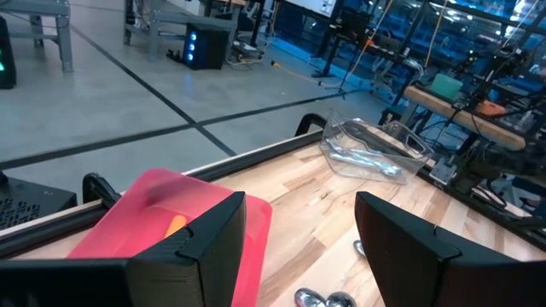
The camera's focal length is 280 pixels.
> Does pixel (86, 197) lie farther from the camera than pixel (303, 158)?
No.
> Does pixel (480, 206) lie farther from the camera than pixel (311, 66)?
No.
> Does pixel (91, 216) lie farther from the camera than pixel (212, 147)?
No.
